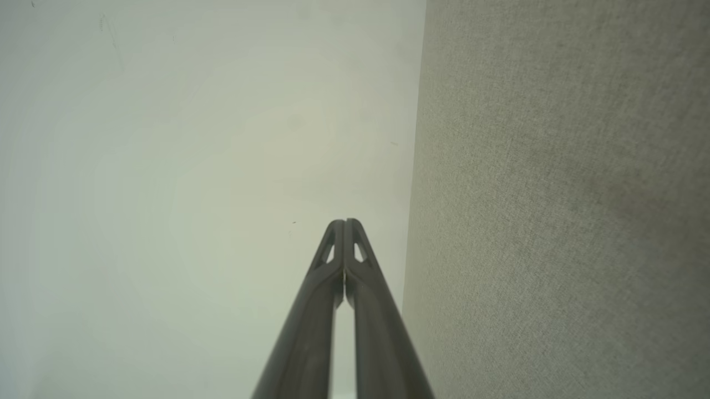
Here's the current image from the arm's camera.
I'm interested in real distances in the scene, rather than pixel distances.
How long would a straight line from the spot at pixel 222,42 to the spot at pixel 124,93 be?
It comes to 13.9 centimetres.

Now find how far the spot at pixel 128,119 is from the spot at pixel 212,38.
I get 15.2 centimetres.

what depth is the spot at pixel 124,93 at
That's 33.2 centimetres.

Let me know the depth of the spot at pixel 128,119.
About 34.6 centimetres from the camera.

